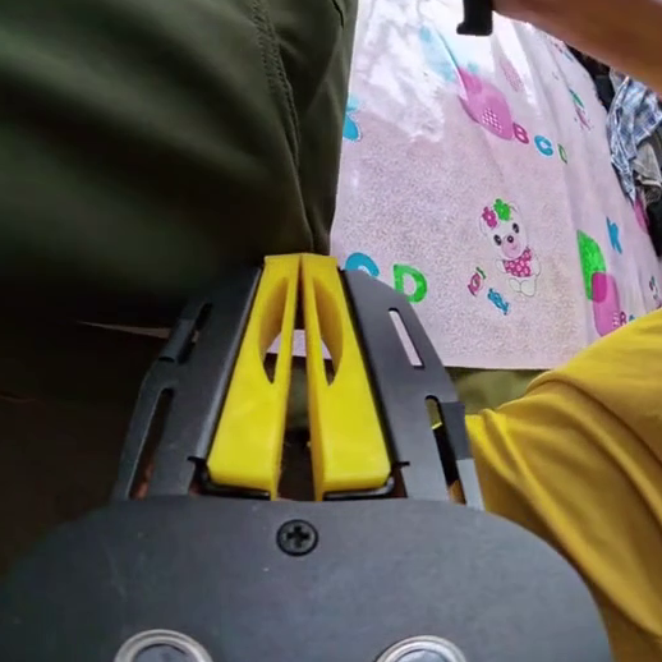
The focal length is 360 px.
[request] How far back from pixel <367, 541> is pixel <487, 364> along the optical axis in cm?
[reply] around 40.9 cm
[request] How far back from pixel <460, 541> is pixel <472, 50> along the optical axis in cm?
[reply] around 50.7 cm
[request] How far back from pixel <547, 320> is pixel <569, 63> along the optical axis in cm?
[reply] around 28.0 cm
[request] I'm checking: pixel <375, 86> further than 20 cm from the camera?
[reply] yes
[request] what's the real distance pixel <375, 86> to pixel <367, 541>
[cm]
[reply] around 53.9 cm
